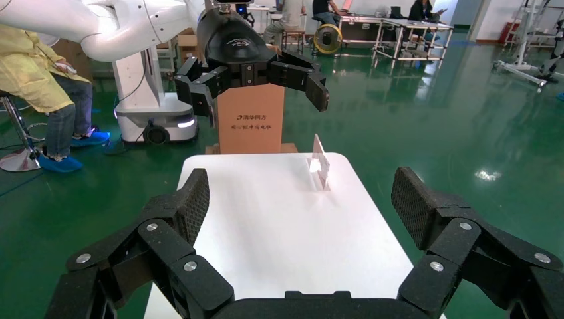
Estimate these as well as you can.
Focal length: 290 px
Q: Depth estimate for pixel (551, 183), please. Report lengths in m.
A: 2.26
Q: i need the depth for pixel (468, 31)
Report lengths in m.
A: 5.90
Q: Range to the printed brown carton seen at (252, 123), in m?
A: 1.91
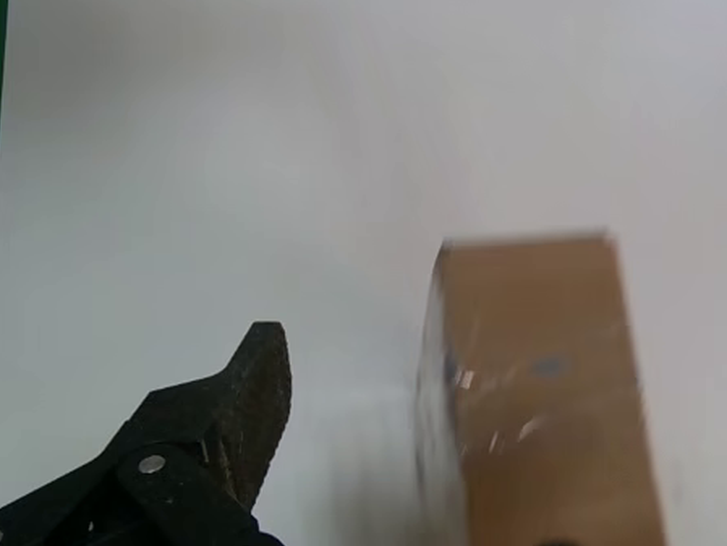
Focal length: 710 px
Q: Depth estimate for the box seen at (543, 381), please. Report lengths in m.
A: 0.19
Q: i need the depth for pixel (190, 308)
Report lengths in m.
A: 0.45
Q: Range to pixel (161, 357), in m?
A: 0.44
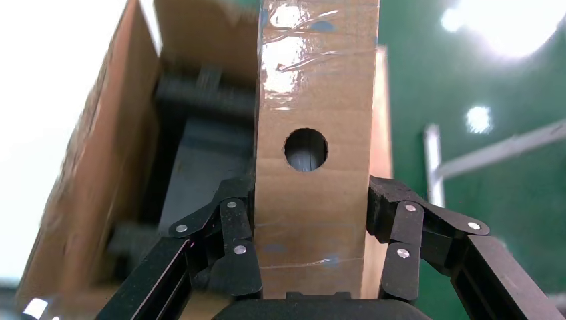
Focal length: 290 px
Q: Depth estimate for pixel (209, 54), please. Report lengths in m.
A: 0.50
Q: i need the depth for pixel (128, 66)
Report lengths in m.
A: 0.41
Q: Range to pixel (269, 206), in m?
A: 0.13
